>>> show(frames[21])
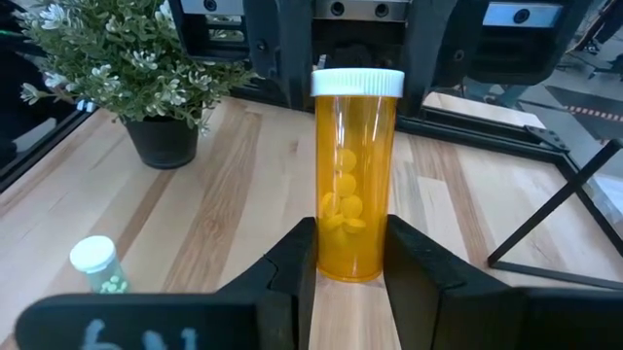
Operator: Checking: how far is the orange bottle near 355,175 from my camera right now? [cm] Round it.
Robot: The z-distance from the camera to the orange bottle near 355,175 is 9 cm.
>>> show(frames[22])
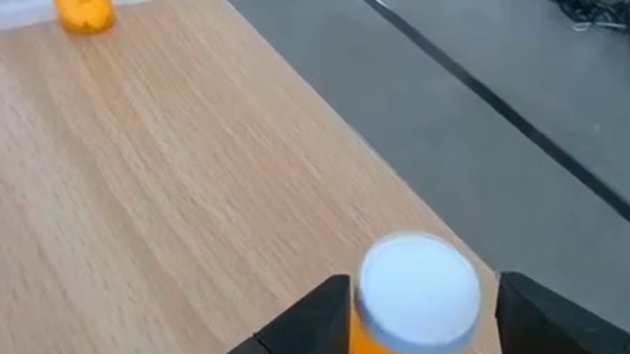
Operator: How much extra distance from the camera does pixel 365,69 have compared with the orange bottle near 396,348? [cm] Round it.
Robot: With the orange bottle near 396,348 set to zero depth, pixel 365,69 sits at 183 cm.
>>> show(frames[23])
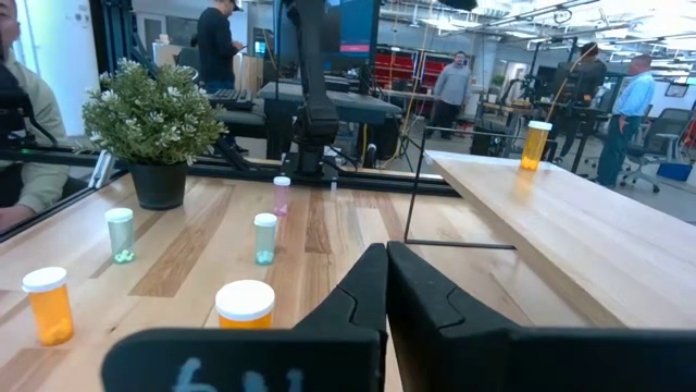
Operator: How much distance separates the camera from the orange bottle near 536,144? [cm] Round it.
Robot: The orange bottle near 536,144 appears at a camera distance of 45 cm.
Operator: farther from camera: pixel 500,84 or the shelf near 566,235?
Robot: Between pixel 500,84 and the shelf near 566,235, the more distant from the lens is pixel 500,84.
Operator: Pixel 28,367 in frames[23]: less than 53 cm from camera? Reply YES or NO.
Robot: YES
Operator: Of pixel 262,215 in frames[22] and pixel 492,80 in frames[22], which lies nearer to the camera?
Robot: Of pixel 262,215 in frames[22] and pixel 492,80 in frames[22], nearest the camera position is pixel 262,215 in frames[22].
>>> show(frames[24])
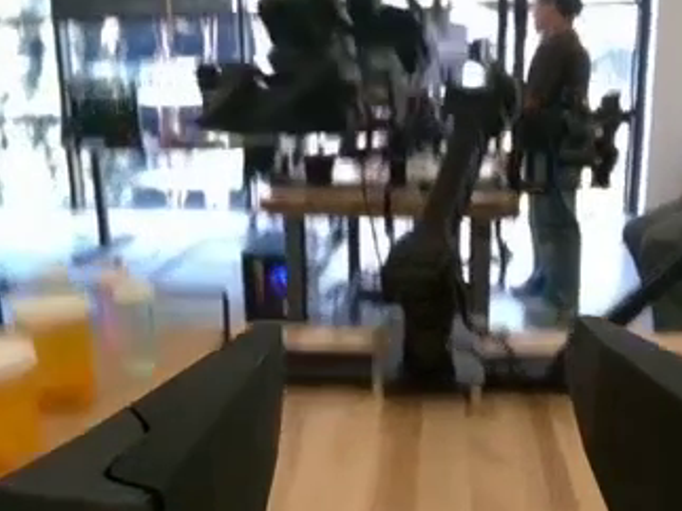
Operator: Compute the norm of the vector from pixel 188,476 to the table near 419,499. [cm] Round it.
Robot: The distance from pixel 188,476 to the table near 419,499 is 56 cm.
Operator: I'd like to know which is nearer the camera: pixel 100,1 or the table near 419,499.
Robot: Weighing pixel 100,1 against the table near 419,499 for camera distance, the nearer is the table near 419,499.
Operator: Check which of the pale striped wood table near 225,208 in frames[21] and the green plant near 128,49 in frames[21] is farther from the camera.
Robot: Comparing the pale striped wood table near 225,208 in frames[21] with the green plant near 128,49 in frames[21], the object at greater depth is the pale striped wood table.
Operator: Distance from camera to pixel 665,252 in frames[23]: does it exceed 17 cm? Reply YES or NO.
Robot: YES
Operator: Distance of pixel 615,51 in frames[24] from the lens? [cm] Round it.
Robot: Pixel 615,51 in frames[24] sits 434 cm from the camera.
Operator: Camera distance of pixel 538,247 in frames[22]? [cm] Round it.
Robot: From where the picture was taken, pixel 538,247 in frames[22] is about 144 cm away.
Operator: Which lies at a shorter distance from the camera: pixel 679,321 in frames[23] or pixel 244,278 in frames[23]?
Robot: Looking at pixel 679,321 in frames[23] and pixel 244,278 in frames[23], what sits nearer the lens is pixel 679,321 in frames[23].
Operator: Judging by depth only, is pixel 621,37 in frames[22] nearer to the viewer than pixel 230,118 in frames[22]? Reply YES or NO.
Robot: NO
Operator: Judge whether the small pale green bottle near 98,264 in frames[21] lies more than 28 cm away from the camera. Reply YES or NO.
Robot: NO
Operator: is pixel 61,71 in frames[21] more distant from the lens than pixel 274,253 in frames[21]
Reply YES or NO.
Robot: YES
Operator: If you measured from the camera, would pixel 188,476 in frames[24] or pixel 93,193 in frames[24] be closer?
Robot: Of pixel 188,476 in frames[24] and pixel 93,193 in frames[24], nearest the camera position is pixel 188,476 in frames[24].
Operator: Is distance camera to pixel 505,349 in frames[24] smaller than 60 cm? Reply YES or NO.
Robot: NO
